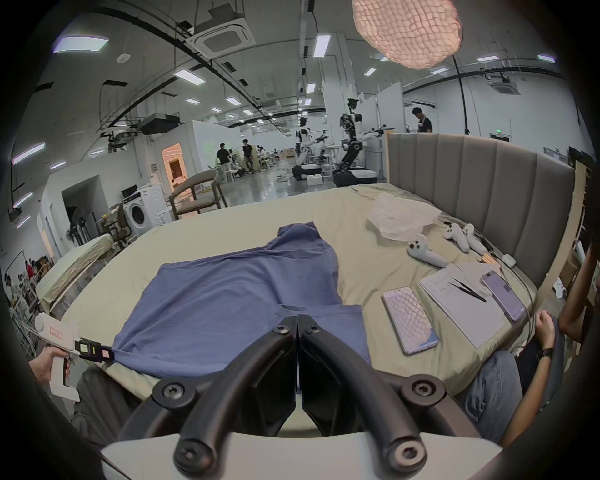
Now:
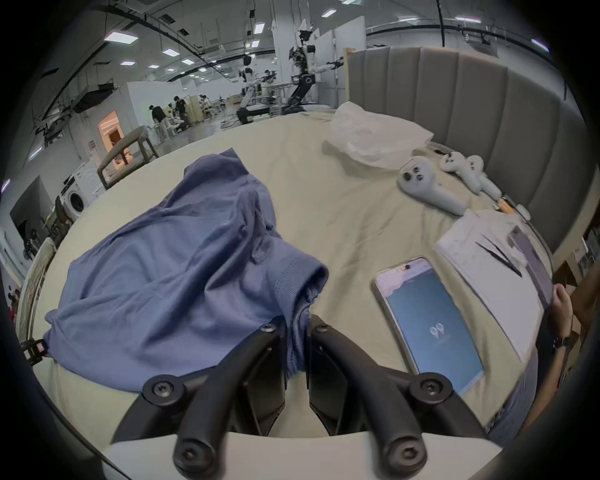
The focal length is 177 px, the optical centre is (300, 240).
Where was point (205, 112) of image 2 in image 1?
[262, 163]
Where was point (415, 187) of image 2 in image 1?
[415, 252]
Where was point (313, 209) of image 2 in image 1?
[358, 263]
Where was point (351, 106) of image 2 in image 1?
[386, 195]
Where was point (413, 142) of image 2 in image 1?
[424, 221]
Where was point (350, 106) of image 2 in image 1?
[385, 195]
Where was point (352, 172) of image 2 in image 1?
[381, 243]
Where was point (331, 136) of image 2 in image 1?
[371, 218]
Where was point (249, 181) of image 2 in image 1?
[323, 243]
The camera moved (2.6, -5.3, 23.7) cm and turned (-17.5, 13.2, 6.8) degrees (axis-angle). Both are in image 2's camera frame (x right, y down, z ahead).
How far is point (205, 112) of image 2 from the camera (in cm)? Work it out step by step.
In image 1: (262, 163)
Lens distortion: too large to triangulate
Depth ~ 493.2 cm
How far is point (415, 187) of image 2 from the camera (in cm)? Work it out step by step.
In image 1: (415, 252)
Lens distortion: too large to triangulate
Depth ~ 23.6 cm
